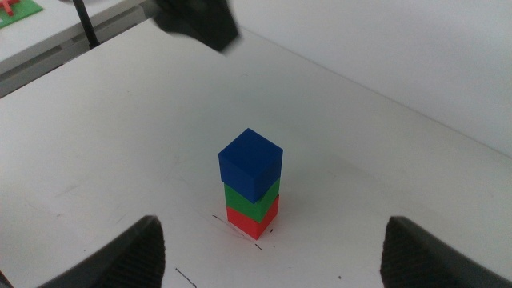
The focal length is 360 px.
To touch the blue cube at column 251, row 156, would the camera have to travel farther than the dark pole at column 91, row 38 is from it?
No.
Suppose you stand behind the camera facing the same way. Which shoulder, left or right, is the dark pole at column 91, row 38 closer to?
Left.
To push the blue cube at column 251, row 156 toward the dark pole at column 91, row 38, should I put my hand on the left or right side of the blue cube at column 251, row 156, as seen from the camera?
Right.
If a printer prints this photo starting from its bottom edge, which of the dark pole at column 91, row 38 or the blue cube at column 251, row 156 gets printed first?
The blue cube.
